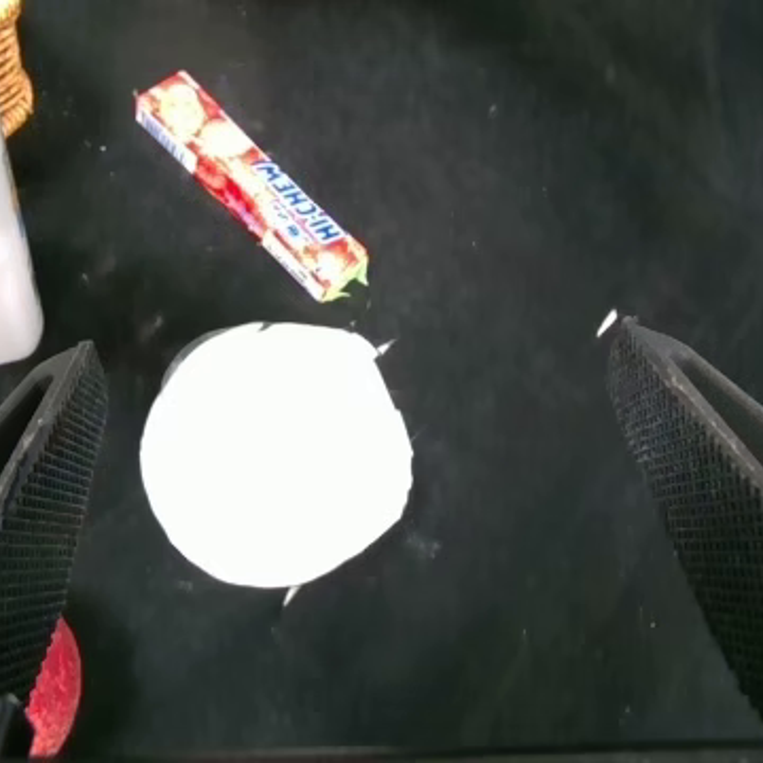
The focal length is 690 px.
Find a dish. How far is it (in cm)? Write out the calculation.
Pixel: (278, 450)
Edges: (148, 502), (399, 411)
Size in the image = sqrt((399 - 148)**2 + (502 - 411)**2) = 267 px
True size ~ 10.3 cm
Depth = focal length * true size / size in the image = 690 * 10.3 / 267 = 26.6 cm
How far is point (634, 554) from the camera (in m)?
0.32
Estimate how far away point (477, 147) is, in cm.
37.6
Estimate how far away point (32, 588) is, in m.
0.09
